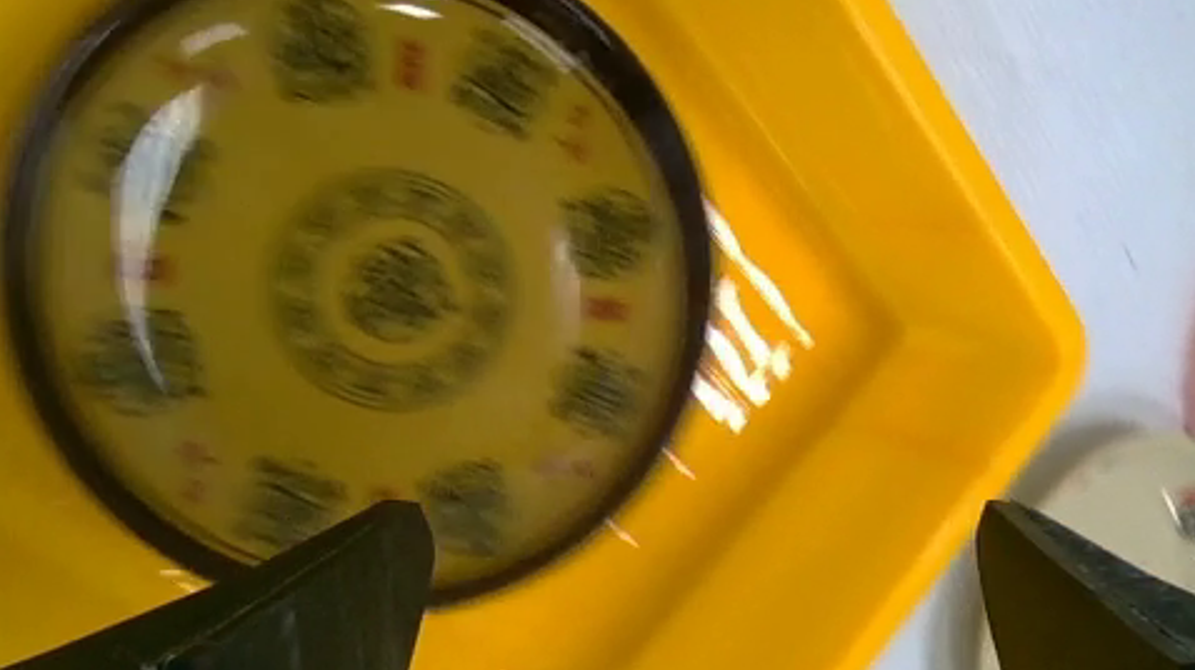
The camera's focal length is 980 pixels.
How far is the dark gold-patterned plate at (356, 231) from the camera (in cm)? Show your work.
True span ≈ 15.0 cm
Edge pixels: (7, 221), (708, 289)
Span in pixels = √((708 - 7)² + (289 - 221)²) = 704 px
Depth = focal length · true span / span in pixels = 980 · 15.0 / 704 = 20.9 cm
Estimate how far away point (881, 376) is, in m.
0.304
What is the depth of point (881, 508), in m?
0.274
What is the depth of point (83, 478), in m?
0.197
